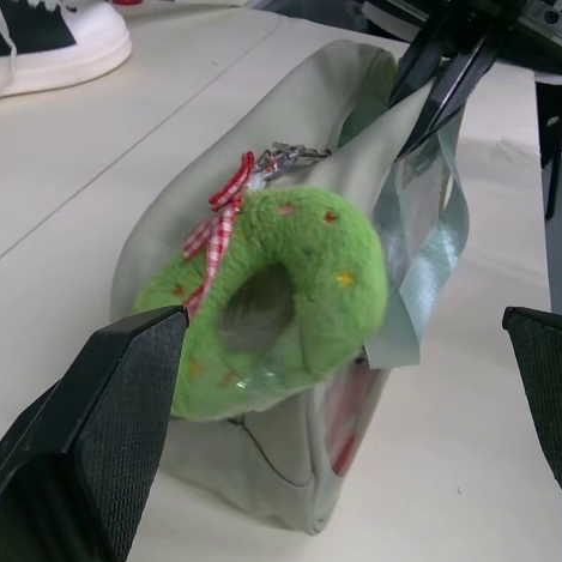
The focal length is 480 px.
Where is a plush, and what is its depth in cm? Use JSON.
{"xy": [286, 248], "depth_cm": 12.8}
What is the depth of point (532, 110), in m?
0.600
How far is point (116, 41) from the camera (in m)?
0.533
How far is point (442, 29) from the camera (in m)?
0.207
